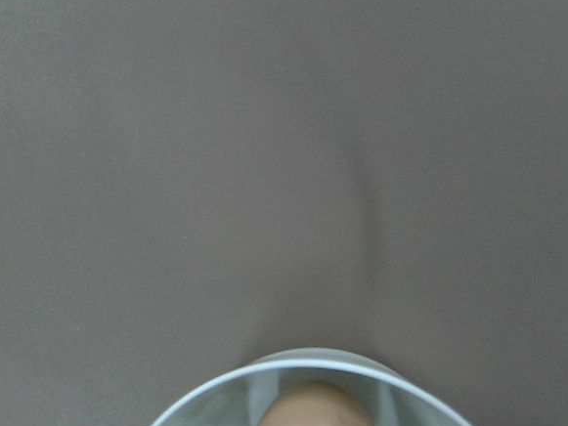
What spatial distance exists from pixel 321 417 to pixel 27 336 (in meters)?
0.121

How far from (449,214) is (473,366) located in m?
0.055

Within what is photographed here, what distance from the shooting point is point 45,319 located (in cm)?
17.9

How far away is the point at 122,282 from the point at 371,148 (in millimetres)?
107

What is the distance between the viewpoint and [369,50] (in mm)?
161

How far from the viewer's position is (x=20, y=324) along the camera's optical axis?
7.11 inches

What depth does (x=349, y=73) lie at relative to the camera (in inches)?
6.39

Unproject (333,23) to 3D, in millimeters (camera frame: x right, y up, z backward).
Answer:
(18, 67, -162)

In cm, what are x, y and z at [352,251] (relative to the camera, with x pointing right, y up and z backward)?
(2.5, -1.4, -16.4)

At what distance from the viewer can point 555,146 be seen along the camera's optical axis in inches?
6.12

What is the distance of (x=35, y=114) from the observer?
17.7cm

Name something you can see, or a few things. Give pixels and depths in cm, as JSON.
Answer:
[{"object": "egg", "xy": [317, 418], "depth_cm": 14.4}]

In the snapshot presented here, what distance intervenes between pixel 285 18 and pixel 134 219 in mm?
93

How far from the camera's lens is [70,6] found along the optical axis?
17.3cm

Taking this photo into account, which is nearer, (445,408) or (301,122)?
(445,408)

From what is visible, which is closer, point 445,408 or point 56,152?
point 445,408

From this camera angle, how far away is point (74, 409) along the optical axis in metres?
0.179
